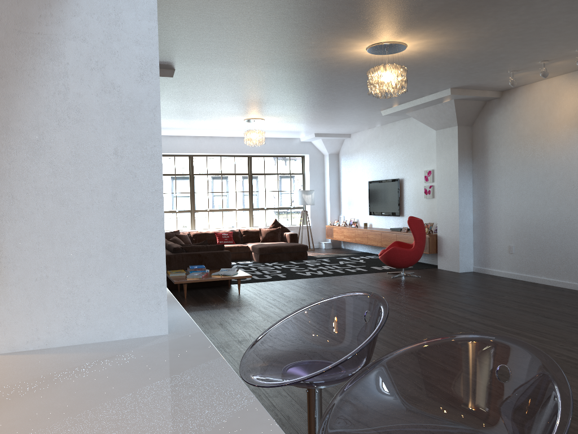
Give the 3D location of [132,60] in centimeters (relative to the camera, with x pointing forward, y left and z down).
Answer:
(178, 56, -56)

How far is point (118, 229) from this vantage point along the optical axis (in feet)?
5.83

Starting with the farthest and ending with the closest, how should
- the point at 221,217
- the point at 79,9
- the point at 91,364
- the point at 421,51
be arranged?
1. the point at 221,217
2. the point at 421,51
3. the point at 79,9
4. the point at 91,364

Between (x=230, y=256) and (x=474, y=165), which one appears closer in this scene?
(x=230, y=256)

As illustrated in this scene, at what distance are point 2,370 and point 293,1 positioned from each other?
142 inches

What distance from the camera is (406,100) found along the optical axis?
337 inches

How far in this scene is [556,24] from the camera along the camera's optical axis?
16.1ft

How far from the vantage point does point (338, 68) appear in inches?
249

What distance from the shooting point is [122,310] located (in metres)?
1.79

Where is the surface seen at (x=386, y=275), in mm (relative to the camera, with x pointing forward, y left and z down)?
(8617, -1676, 1006)

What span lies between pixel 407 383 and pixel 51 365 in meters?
1.05

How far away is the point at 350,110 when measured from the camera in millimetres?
9416

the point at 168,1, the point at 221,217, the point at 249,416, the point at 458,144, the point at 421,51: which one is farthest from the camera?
the point at 221,217

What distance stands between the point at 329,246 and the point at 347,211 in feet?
3.48

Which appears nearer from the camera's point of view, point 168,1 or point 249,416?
point 249,416

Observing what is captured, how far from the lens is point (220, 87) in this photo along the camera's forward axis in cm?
724

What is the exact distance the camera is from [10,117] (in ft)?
5.41

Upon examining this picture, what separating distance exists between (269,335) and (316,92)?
6.40 metres

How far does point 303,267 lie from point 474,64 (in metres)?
5.00

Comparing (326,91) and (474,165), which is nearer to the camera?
(326,91)

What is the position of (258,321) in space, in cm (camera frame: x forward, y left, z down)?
(556, 34, 116)

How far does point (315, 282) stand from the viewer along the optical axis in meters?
8.04

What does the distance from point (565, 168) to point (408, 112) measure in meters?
3.06
